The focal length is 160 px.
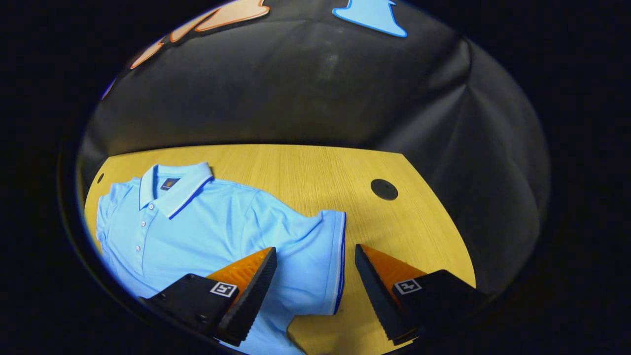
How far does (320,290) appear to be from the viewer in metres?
0.122

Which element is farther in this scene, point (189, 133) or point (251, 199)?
point (189, 133)

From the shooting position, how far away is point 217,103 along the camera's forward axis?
8.50 inches

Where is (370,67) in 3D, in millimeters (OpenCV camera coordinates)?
(107, -252, 217)

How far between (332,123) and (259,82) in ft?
0.570

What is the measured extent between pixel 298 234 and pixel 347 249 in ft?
0.197

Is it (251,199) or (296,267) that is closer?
(296,267)

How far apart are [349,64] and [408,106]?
0.667 ft

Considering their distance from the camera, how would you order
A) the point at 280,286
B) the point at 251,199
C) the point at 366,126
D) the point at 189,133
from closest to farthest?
the point at 280,286 → the point at 251,199 → the point at 189,133 → the point at 366,126

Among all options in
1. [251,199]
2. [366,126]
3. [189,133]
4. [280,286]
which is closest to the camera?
[280,286]

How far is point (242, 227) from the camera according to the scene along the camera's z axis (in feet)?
0.541

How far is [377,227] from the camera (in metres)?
0.193

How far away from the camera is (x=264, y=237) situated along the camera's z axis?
0.531ft

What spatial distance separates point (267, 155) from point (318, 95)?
0.160 meters

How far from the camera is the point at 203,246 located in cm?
13.1

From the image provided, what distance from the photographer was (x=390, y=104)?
29.7 centimetres

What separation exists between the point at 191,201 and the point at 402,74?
479mm

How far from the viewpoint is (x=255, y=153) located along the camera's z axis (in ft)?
0.907

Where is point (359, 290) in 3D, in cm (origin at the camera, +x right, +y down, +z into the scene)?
(4.6, 13.2, 12.6)

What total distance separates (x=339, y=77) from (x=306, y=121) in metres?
0.122

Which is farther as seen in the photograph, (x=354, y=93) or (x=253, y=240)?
(x=354, y=93)

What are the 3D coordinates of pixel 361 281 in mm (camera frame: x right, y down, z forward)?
(49, 124, 134)

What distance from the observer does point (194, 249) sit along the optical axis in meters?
0.123
